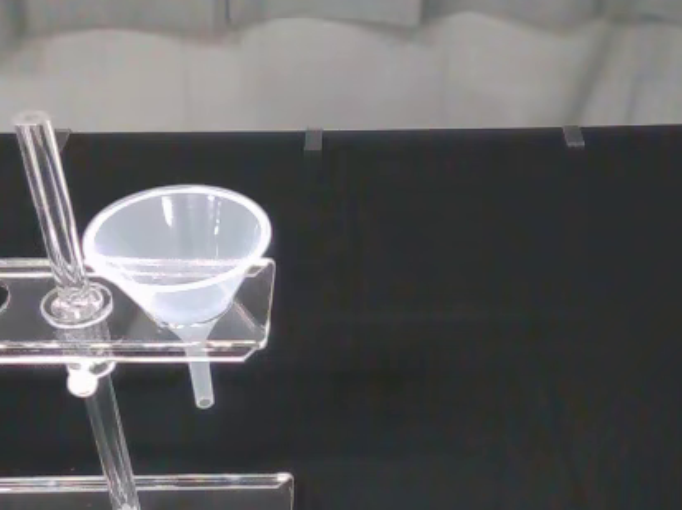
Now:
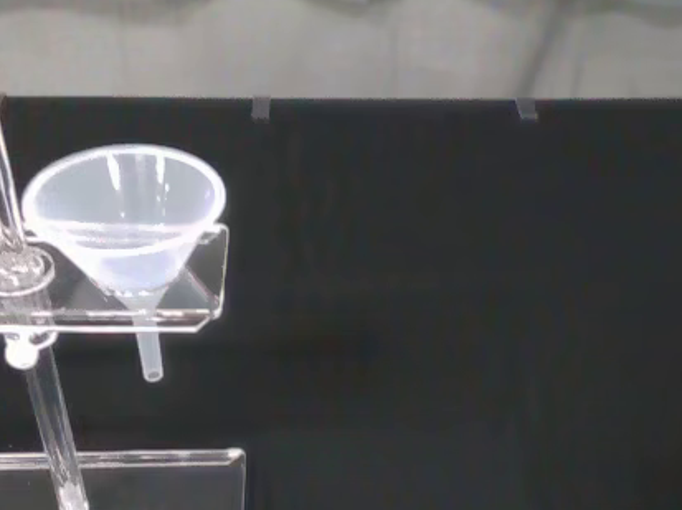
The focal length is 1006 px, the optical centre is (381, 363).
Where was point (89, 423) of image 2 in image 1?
[147, 447]
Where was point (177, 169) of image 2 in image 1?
[227, 207]
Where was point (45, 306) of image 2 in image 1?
[104, 337]
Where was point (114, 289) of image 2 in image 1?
[168, 322]
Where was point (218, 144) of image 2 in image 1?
[272, 177]
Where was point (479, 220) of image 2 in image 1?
[526, 247]
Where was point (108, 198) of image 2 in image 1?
[162, 236]
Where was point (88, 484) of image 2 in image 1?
[144, 506]
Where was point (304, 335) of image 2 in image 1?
[352, 362]
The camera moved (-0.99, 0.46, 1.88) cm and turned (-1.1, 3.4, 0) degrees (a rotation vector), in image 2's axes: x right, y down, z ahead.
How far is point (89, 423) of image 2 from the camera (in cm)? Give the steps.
In image 1: (147, 447)
Lens distortion: small
Corrected for the turn = (147, 447) rotated by (1.1, -3.4, 0) degrees = (83, 429)
Parallax in x = 83 − 89 = -6 px, too small to triangulate
Estimated depth ≈ 66.6 cm
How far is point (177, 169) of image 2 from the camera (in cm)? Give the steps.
In image 1: (227, 207)
Lens distortion: small
Corrected for the turn = (227, 207) rotated by (1.1, -3.4, 0) degrees = (165, 185)
Parallax in y = 185 − 169 = 16 px
Pixels from centre = 185 − 363 = -178 px
Depth = (focal length × move down − pixels from centre × move ahead) / parallax = (1006 × 0.46 − (-178) × 1.88) / 16 = (462.76 − (-334.64)) / 16 = 797.4 / 16 = 49.8 cm
